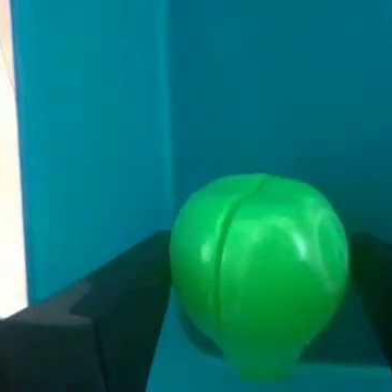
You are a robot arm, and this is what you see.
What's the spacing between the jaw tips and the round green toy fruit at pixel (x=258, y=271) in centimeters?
2.5
